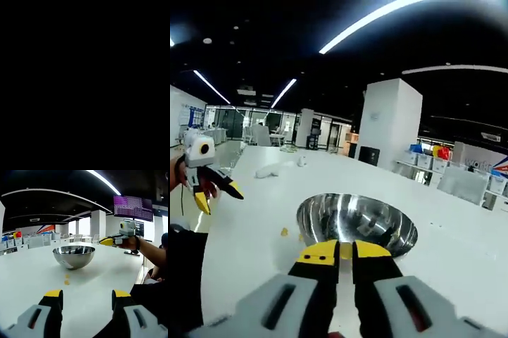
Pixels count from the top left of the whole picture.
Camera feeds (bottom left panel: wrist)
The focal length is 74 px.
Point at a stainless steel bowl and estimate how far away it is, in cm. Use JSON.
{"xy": [74, 256], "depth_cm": 25.9}
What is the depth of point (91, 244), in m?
1.218
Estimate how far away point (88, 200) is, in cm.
283.4
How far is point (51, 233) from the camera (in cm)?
234.7
